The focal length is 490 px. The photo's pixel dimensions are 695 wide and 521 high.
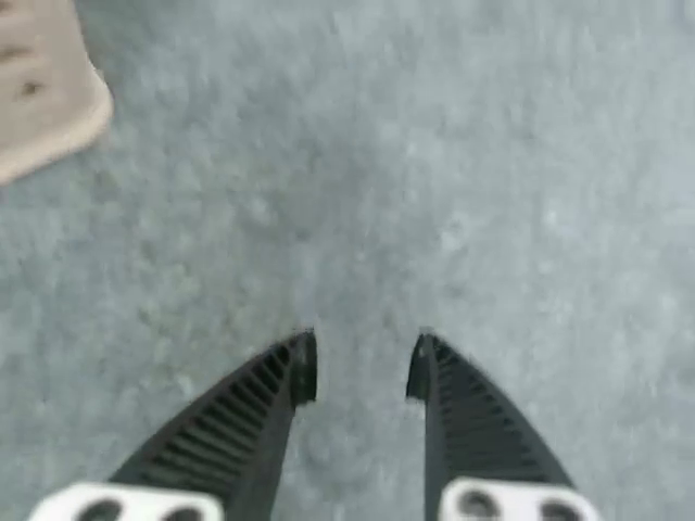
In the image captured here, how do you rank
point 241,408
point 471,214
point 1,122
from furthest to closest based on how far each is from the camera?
point 471,214 → point 1,122 → point 241,408

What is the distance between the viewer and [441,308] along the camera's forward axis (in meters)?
0.186

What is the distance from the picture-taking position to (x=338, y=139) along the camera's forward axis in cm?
19.4

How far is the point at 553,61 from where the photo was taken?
241 millimetres

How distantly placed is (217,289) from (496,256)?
0.361 ft

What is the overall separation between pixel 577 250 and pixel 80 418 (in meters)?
0.195

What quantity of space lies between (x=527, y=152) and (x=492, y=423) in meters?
0.156

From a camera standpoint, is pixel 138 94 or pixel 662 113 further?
pixel 662 113

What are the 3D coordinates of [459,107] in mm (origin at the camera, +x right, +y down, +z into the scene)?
(44, -67, 216)

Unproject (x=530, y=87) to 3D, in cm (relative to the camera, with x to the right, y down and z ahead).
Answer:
(8.1, -8.2, 23.2)

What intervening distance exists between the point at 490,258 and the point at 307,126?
0.090 meters

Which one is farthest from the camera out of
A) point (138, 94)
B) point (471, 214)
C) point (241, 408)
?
point (471, 214)

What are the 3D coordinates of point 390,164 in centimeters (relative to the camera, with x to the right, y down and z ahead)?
(1.3, -3.9, 19.8)

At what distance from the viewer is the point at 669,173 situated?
242 mm

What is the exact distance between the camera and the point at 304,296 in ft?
0.564

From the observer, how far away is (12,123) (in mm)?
145

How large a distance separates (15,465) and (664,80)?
32.5 centimetres

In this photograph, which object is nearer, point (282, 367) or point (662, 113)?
point (282, 367)

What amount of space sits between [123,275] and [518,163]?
165 mm

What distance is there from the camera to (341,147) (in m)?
0.193

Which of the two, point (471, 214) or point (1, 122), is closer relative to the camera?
point (1, 122)

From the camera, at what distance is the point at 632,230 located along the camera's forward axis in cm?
22.5

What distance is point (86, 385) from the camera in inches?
5.72
